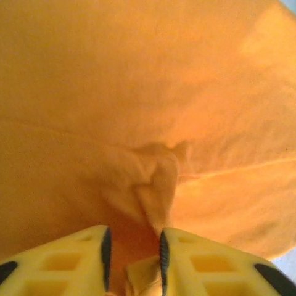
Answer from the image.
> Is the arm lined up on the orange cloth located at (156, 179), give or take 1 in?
Yes
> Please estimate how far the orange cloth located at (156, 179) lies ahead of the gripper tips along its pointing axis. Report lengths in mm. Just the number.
34
